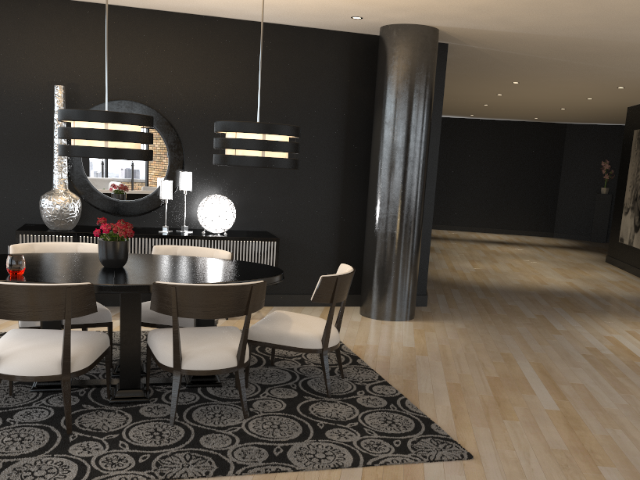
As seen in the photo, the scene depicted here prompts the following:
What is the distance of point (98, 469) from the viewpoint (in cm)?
312

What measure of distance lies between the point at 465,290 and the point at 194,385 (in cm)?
507

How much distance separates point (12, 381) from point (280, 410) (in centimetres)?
158

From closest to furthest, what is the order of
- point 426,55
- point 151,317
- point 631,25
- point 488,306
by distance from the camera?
point 151,317, point 631,25, point 426,55, point 488,306

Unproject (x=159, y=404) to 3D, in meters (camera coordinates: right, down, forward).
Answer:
(-0.95, 0.97, 3.99)

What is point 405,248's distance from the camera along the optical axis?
21.6ft

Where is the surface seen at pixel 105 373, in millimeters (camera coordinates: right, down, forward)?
(-1419, 880, 4497)

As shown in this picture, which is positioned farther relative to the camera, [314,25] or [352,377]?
[314,25]

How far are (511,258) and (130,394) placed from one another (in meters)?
9.44

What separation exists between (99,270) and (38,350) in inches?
26.3

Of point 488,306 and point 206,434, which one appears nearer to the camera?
point 206,434

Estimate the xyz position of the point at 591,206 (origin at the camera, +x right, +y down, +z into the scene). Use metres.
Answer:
(6.50, -0.78, 16.60)

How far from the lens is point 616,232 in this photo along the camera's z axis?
12.2m

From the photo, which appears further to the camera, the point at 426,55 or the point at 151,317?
the point at 426,55

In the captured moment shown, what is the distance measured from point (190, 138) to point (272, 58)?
1.10m

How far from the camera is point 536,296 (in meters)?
8.51

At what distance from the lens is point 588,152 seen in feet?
54.3

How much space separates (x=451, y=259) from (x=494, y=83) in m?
2.97

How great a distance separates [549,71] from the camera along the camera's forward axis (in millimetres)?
8687

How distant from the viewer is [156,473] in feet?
10.2

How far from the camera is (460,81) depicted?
10.2m

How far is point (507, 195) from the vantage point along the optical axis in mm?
17016

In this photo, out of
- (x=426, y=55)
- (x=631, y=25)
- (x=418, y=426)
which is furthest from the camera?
(x=426, y=55)
